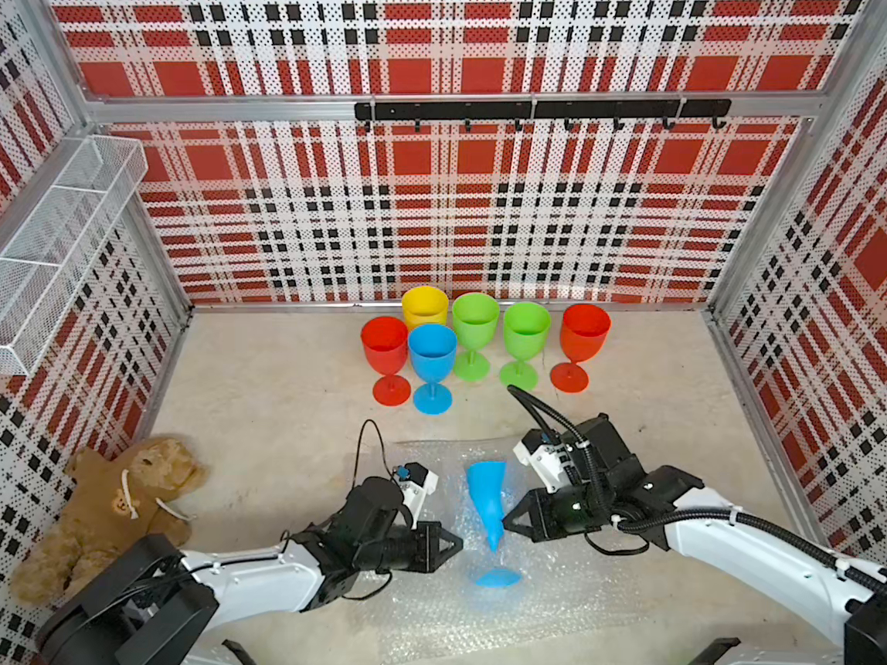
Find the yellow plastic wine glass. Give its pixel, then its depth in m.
(431, 303), 1.060 m
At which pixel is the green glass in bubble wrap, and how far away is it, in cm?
(477, 311), 102.5 cm
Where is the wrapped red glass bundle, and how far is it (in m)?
(385, 340), 0.963 m
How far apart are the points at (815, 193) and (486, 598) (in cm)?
87.2
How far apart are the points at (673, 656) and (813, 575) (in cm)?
40.7
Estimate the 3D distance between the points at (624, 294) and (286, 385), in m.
0.762
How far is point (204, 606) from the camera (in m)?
0.450
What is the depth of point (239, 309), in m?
1.277
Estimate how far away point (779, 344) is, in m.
1.079
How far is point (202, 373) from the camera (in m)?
1.155
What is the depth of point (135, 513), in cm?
86.6
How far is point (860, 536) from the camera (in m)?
0.886
